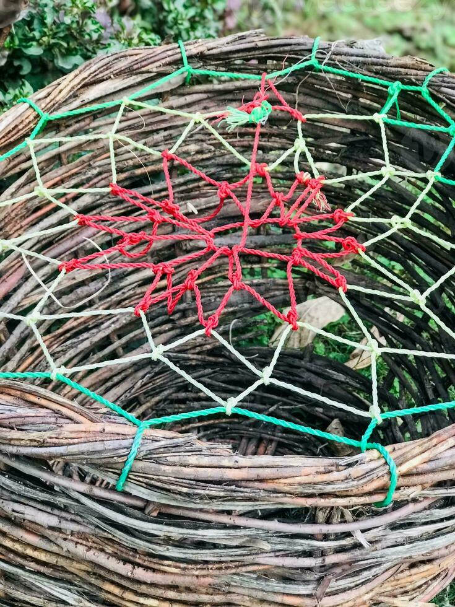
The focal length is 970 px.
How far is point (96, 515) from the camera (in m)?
0.836
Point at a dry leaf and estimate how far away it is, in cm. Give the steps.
Position in the image: (312, 318)
Edge pixels: (270, 345), (336, 302)
Apparent size = √((336 - 270)² + (345 - 302)²) = 79 px
Real size ≈ 10.8 cm
Distance from the camera = focal length · real size / apparent size = 970 · 10.8 / 79 = 132.6 cm
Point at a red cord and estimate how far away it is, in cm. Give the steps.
Position in the image: (208, 235)
Edge pixels: (62, 262), (349, 215)
Apparent size = √((349 - 62)² + (262 - 215)²) = 291 px
Real size ≈ 31.4 cm
Distance from the camera = focal length · real size / apparent size = 970 · 31.4 / 291 = 104.7 cm
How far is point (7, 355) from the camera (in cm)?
110.4
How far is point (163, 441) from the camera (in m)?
0.805
